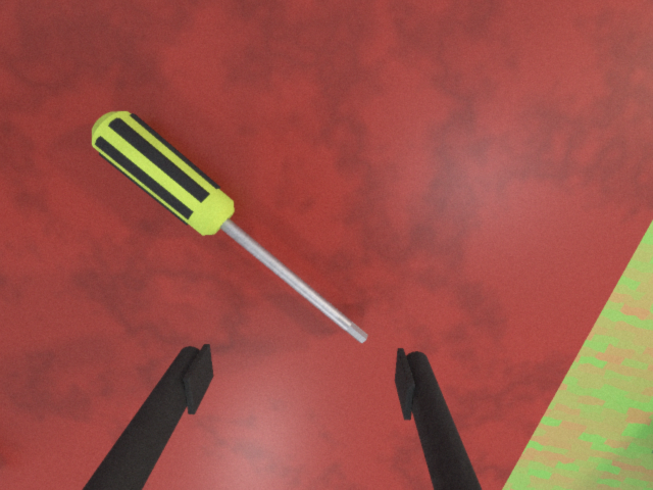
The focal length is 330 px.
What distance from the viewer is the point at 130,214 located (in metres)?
0.141

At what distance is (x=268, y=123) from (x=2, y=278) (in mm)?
138

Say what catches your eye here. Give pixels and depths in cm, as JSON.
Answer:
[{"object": "screwdriver", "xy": [190, 195], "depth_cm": 12.0}]

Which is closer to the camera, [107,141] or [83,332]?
[107,141]

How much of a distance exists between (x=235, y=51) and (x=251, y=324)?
114 millimetres

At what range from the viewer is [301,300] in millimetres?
152

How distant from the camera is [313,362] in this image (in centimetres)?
16.1

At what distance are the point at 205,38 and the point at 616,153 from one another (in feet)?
0.553

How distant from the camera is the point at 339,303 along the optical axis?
153 mm

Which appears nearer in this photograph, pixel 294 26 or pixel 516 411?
pixel 294 26

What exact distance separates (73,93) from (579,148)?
0.201 m

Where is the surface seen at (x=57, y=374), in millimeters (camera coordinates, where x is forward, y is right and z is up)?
(162, -131, -63)

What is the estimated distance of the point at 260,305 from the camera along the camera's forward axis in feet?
0.501

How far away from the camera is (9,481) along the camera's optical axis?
180mm

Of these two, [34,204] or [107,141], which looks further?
[34,204]

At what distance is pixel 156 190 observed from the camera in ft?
0.390

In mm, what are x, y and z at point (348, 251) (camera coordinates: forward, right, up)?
(146, 10, -3)

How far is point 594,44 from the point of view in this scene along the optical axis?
125mm
